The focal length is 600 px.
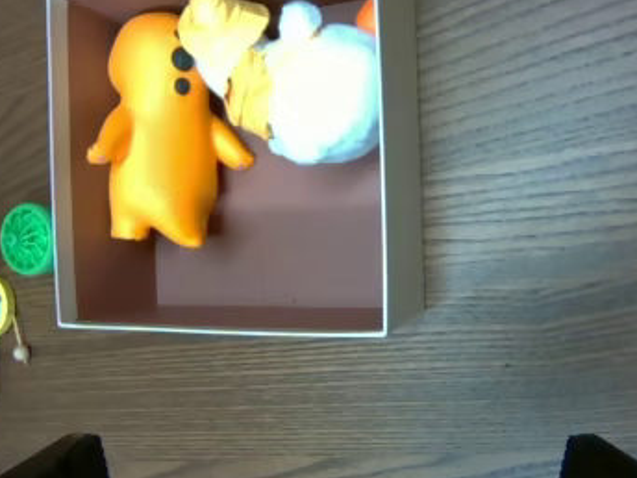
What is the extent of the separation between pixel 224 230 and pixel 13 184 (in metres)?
0.190

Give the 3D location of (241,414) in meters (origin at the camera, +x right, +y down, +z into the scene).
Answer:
(-0.051, 0.116, 0.397)

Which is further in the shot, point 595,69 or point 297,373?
point 297,373

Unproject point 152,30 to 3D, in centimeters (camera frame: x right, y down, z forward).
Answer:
(-9.5, -11.9, 34.5)

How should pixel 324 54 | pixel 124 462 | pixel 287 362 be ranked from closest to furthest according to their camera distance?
pixel 324 54 < pixel 287 362 < pixel 124 462

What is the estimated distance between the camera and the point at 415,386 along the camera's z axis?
1.164 ft

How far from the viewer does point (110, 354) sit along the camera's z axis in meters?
0.435

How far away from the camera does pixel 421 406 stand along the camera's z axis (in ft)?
1.160

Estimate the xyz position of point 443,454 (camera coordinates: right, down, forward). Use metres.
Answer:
(0.073, 0.127, 0.349)

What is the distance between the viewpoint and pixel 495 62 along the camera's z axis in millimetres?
337

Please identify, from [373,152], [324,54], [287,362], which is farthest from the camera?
[287,362]

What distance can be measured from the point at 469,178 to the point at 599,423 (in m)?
0.150

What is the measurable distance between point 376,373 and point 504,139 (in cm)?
15.5

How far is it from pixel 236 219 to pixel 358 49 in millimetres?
146

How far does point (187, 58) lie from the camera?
1.119ft

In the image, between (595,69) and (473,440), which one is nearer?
(595,69)

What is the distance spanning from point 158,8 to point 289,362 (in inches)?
9.11

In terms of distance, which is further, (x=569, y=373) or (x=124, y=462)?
(x=124, y=462)

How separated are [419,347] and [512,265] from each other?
0.235ft

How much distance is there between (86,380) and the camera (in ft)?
1.456

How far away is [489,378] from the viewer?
33.9 cm

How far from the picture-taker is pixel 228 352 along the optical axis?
400 mm

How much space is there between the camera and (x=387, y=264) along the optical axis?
269mm
